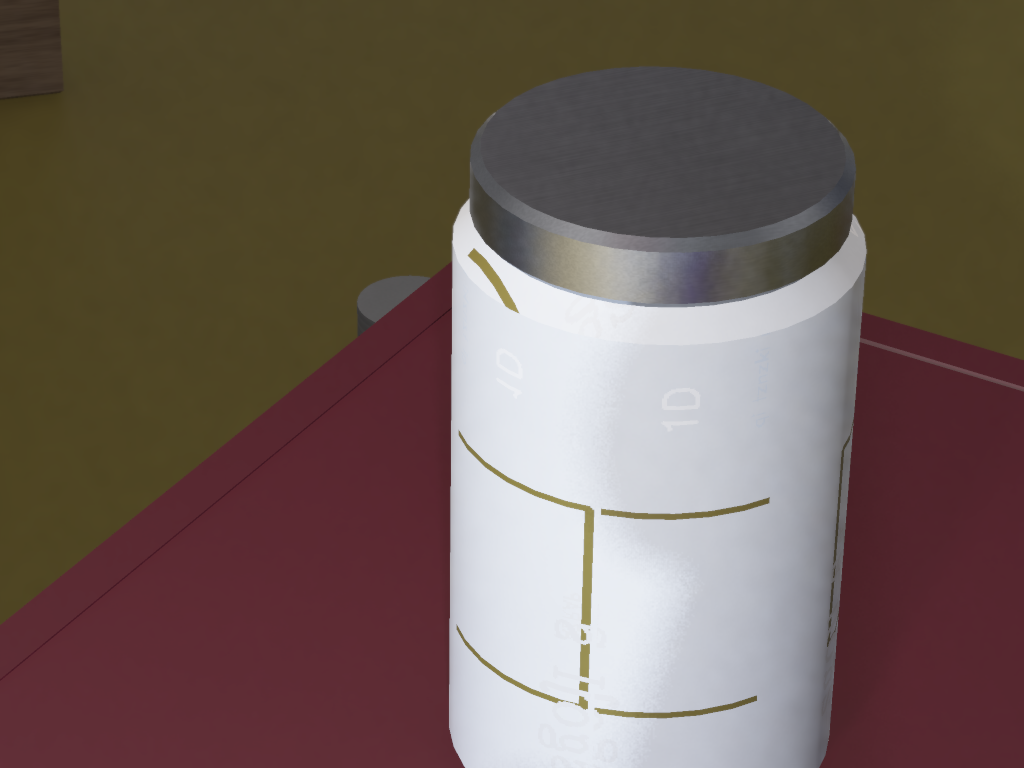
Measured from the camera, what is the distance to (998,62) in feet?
11.818

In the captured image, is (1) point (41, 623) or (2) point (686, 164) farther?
(1) point (41, 623)

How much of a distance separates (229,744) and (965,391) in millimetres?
228

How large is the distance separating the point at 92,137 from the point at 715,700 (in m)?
2.773

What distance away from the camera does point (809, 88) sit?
3547 millimetres

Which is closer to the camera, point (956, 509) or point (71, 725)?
point (71, 725)

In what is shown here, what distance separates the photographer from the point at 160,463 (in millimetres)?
2948

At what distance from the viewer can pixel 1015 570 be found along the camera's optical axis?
0.826 meters

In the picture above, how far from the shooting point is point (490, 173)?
682 mm

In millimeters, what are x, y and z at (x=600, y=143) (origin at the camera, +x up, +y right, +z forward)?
(47, 17, 694)

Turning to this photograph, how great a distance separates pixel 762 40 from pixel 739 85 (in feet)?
9.654

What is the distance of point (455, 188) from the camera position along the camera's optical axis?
3.359 m

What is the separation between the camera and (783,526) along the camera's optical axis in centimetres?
70.0

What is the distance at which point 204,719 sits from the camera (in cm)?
77.3

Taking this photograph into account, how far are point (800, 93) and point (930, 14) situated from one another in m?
0.235

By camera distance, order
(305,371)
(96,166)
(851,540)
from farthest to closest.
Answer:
1. (96,166)
2. (305,371)
3. (851,540)

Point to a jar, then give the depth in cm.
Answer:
(651,425), 67.8 cm

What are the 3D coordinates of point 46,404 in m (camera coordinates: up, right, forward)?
(-0.017, -0.393, 3.023)
